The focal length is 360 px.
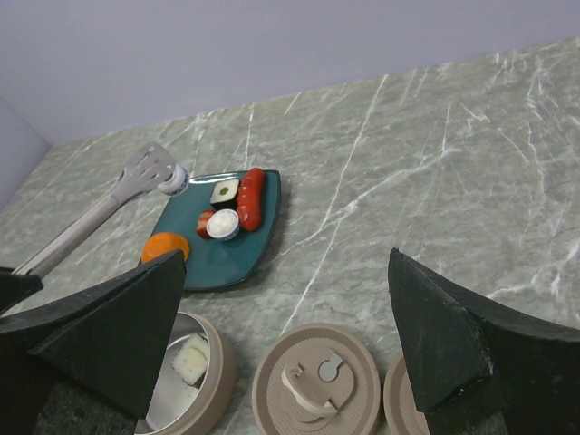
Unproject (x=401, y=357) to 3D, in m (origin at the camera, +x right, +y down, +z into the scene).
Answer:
(0.089, 0.121, 0.302)

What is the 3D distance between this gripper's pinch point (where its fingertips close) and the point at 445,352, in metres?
0.07

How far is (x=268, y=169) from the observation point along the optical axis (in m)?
0.53

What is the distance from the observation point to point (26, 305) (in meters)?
0.52

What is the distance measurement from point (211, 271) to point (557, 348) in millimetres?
408

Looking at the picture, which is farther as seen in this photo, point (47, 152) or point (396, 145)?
point (47, 152)

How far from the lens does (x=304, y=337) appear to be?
1.121 feet

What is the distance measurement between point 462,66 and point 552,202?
27.5cm

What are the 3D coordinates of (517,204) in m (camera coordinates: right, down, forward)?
(0.230, -0.012, 0.368)

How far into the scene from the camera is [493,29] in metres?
0.51

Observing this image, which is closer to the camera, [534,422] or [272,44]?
[534,422]

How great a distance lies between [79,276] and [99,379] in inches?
20.36

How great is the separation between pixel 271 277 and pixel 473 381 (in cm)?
34.6

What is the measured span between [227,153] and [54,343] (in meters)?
0.54

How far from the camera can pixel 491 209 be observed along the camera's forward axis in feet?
1.23

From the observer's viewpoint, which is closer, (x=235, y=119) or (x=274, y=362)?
(x=274, y=362)

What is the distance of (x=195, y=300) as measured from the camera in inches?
16.82

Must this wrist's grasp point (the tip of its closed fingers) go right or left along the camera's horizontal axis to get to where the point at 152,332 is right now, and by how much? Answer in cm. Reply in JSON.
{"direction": "left", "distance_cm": 4.3}

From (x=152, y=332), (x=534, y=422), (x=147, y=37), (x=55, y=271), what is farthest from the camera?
(x=147, y=37)

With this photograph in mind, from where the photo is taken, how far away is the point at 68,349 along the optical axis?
7.6 cm

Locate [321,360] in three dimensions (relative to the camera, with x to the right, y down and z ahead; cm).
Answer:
(2.2, 13.1, 32.1)

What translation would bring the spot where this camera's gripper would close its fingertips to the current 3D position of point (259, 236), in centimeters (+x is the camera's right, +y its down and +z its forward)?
(-4.0, 0.7, 28.5)

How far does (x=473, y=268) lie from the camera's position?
1.125 ft

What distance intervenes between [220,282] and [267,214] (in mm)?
102

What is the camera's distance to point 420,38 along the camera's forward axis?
0.53 metres

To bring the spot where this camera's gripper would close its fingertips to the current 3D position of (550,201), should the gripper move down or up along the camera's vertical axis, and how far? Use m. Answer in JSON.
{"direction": "up", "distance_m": 0.033}

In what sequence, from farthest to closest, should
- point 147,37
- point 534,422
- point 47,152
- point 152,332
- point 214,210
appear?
point 47,152
point 147,37
point 214,210
point 152,332
point 534,422
